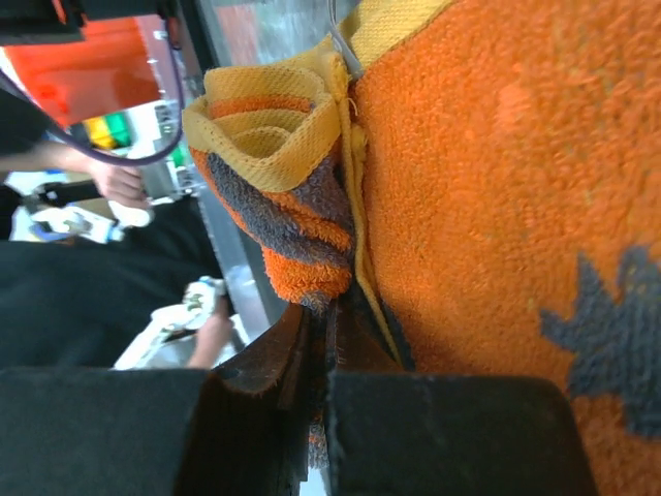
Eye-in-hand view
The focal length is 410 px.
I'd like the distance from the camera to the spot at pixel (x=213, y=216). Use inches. Roughly 23.2 inches
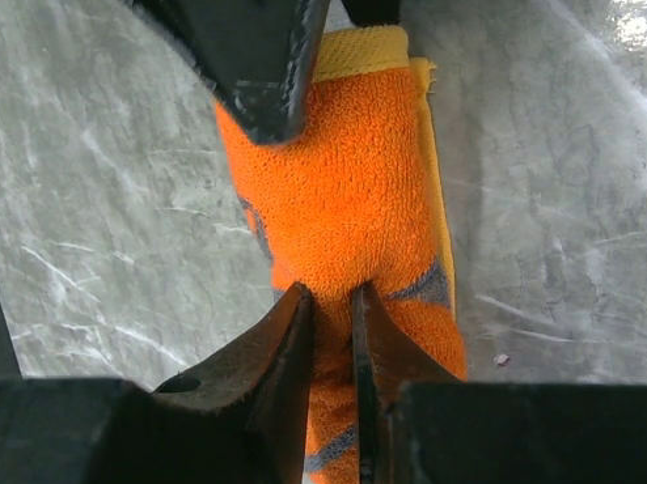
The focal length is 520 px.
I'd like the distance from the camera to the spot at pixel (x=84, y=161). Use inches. Roughly 8.9 inches
